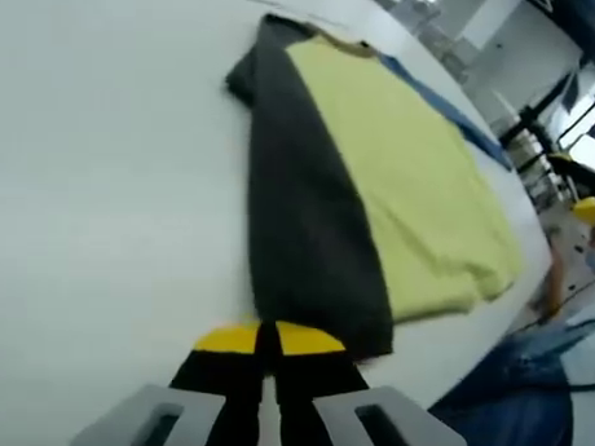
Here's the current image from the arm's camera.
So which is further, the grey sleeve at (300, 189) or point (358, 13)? Point (358, 13)
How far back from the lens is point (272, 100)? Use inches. About 7.6 in
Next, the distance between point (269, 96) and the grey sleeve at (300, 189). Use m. About 0.083 m
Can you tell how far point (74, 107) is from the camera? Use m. About 0.133 m
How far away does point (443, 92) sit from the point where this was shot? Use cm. About 51.0 cm
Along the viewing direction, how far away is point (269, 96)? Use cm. About 19.3 cm
